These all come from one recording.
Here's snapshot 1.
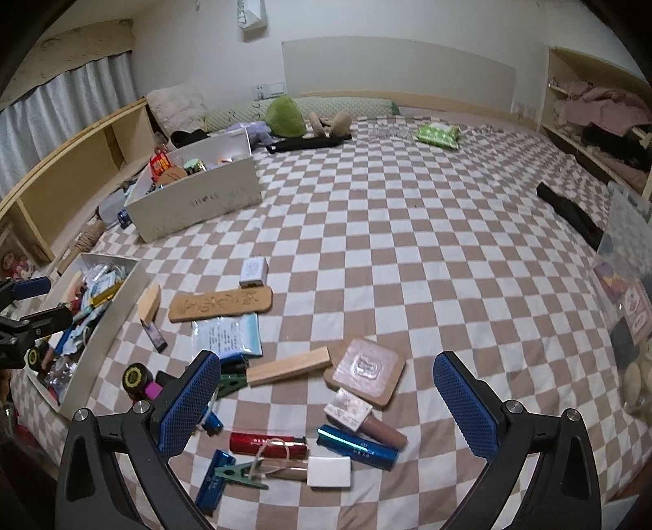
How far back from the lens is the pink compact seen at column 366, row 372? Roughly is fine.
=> Around 10 inches.
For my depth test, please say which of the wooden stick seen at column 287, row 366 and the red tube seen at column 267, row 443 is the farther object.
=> That's the wooden stick.
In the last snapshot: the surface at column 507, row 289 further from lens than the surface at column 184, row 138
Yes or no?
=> no
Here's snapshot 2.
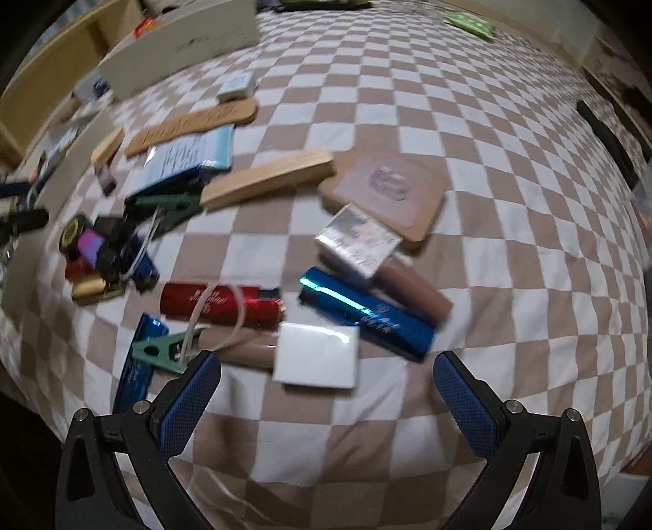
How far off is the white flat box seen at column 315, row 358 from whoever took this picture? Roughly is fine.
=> 5 inches, roughly.
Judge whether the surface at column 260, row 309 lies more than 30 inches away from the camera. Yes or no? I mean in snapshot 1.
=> no
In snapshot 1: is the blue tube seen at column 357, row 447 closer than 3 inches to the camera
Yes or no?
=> no
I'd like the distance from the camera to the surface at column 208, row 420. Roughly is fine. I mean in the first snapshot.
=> That's 9 inches.
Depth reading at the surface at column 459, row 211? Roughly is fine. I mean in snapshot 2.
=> Estimated at 6 inches.
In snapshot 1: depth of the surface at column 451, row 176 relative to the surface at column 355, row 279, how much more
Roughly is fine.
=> Estimated 7 inches.
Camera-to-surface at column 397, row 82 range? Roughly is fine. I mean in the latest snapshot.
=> Close to 9 inches.
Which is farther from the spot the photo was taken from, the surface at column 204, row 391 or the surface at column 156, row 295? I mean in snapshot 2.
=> Looks like the surface at column 156, row 295.
